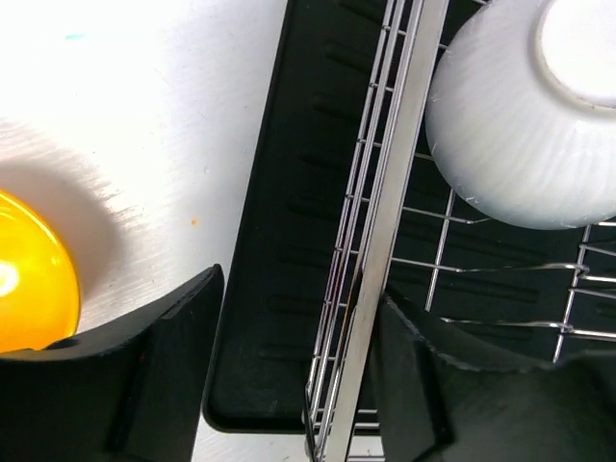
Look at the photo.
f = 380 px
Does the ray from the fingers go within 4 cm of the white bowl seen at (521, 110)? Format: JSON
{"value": false}
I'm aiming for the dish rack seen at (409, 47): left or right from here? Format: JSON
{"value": "right"}
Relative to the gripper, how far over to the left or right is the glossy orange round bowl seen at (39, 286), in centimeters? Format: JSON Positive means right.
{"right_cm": -13.9}
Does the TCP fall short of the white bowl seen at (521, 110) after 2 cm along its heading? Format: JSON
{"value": true}
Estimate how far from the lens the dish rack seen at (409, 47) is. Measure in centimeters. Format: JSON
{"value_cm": 11.4}
